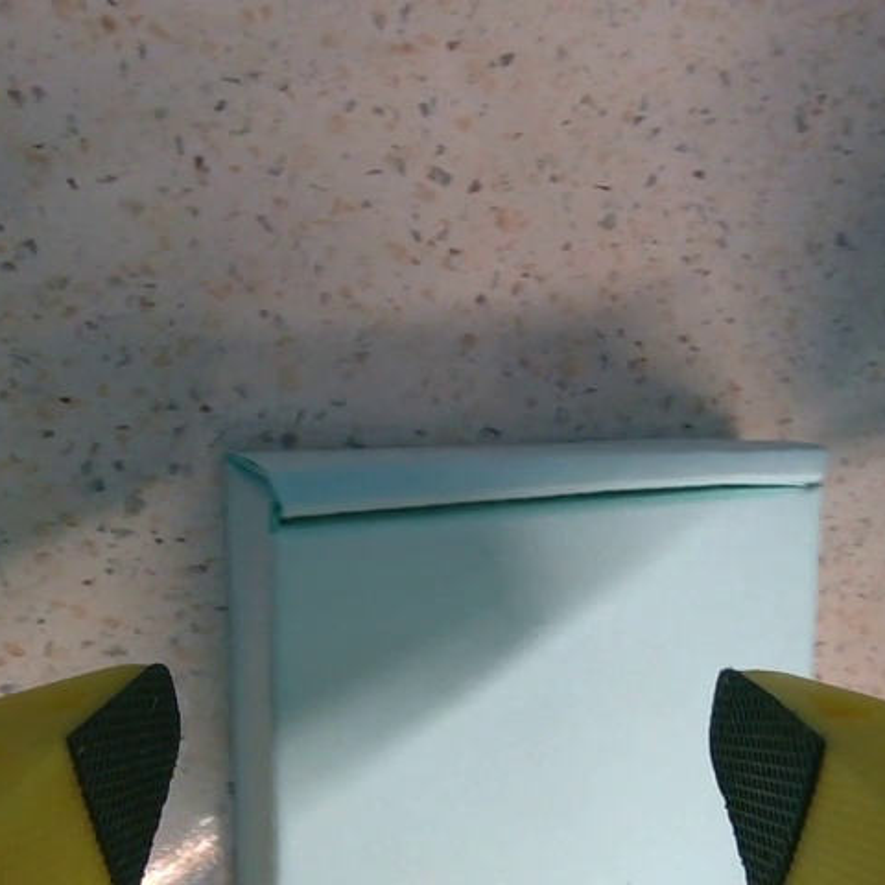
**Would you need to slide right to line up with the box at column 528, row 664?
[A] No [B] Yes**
B

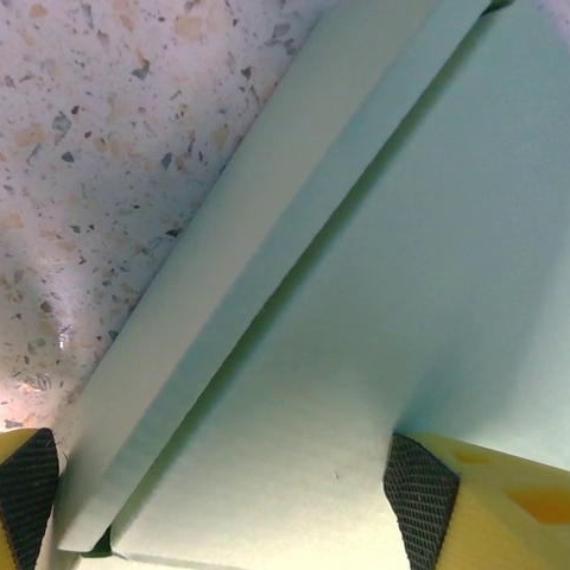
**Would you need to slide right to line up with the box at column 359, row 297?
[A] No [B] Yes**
B

